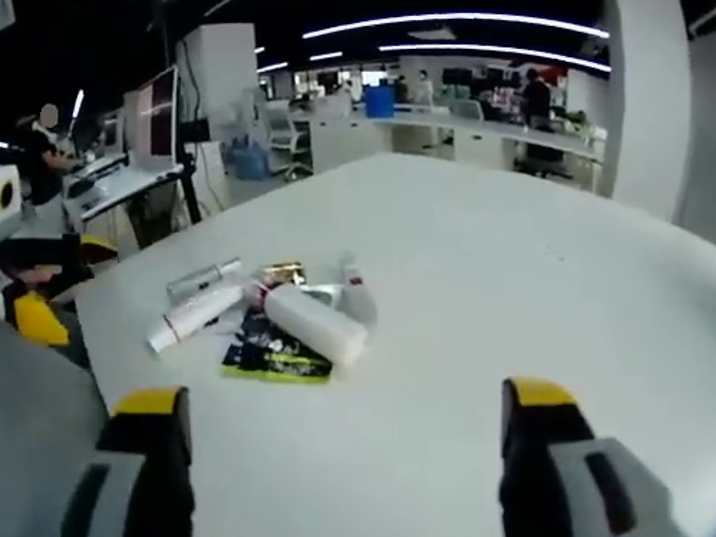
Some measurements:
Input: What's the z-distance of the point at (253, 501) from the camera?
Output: About 0.167 meters.
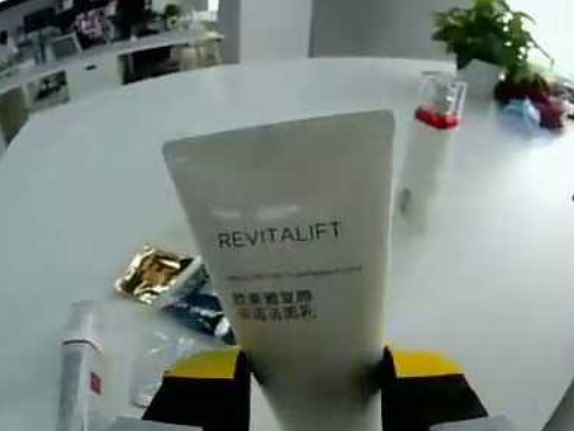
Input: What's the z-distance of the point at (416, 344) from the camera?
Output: About 0.220 meters.
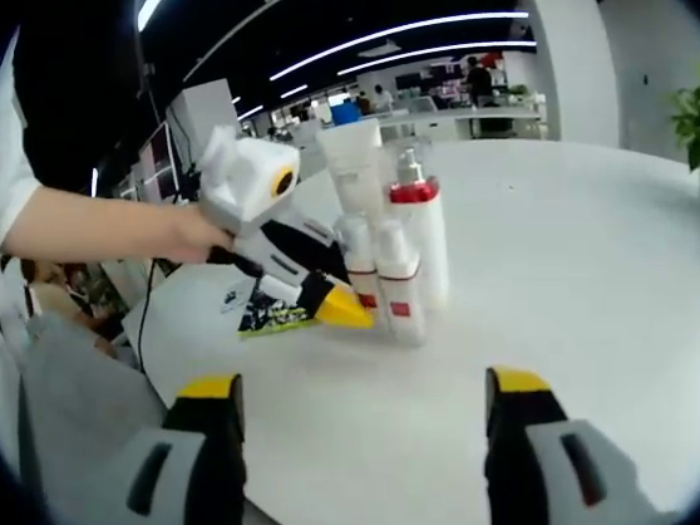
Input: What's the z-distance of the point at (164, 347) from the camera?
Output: About 0.319 meters.
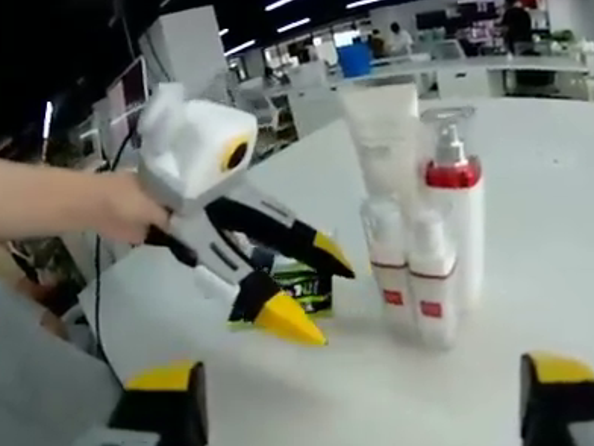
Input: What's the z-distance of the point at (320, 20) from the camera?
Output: About 4.607 meters.
